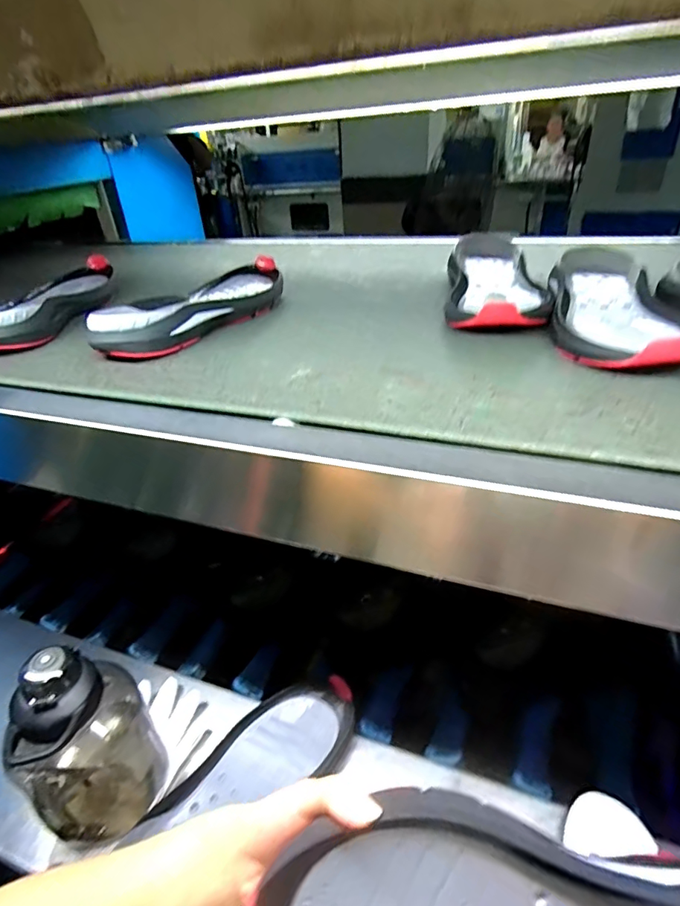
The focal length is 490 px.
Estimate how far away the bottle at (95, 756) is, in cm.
48.7
